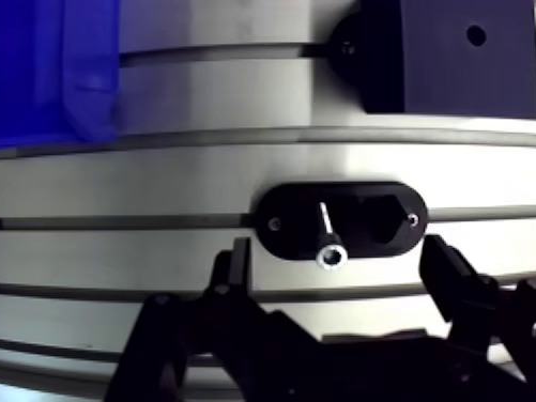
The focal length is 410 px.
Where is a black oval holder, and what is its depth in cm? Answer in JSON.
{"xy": [371, 218], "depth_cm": 23.1}
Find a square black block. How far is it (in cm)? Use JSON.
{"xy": [452, 59], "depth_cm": 15.9}
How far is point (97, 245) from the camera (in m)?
0.249
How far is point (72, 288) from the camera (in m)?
0.261
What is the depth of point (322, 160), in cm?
23.9
